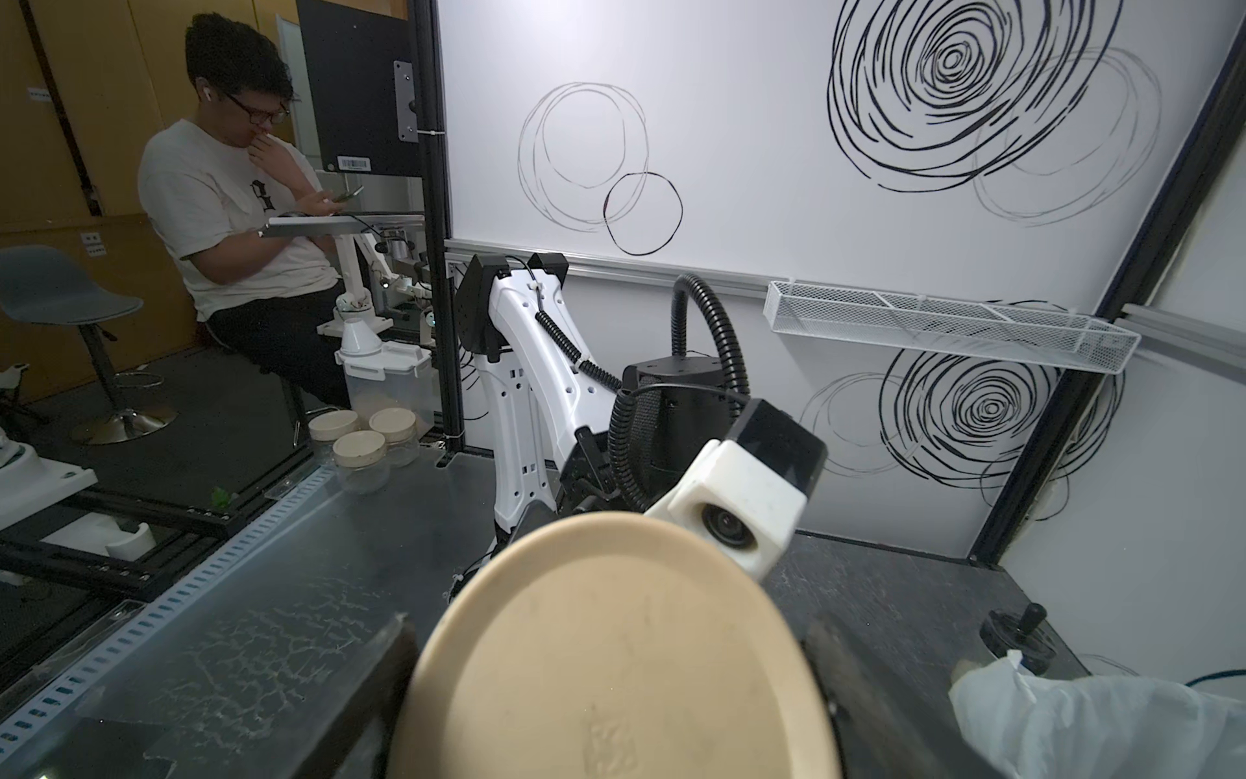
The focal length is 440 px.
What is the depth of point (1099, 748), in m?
0.25
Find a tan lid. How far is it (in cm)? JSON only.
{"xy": [605, 660], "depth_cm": 8.7}
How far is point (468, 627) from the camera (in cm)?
9.1
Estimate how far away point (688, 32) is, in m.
0.59
